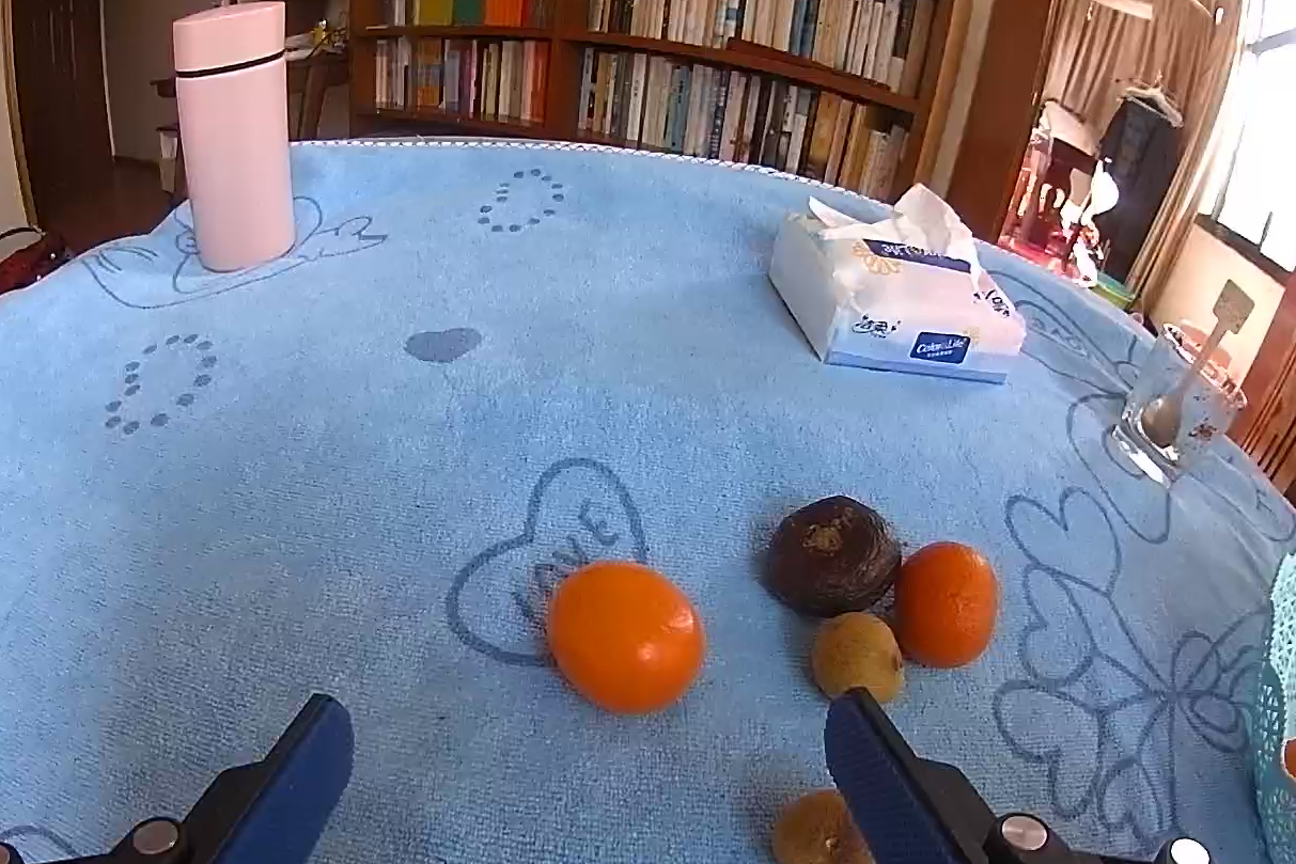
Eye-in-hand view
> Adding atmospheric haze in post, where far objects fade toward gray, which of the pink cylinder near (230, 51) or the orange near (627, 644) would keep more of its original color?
the orange
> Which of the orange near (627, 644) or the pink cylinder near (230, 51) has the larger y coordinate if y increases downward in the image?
the orange
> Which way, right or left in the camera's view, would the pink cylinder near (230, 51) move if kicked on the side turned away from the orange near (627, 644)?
right
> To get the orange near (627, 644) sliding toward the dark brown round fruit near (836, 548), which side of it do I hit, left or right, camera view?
left
